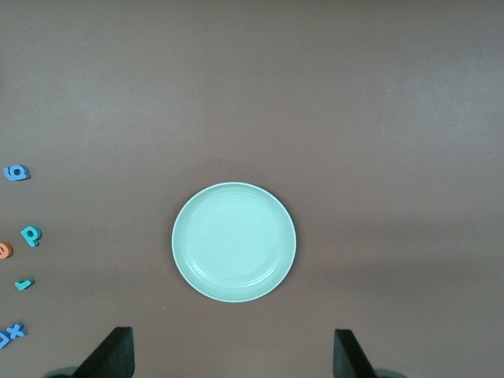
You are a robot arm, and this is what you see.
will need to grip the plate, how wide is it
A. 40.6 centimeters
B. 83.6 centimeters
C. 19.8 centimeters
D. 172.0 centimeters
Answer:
C
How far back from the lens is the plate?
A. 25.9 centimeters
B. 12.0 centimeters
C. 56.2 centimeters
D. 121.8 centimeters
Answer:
C
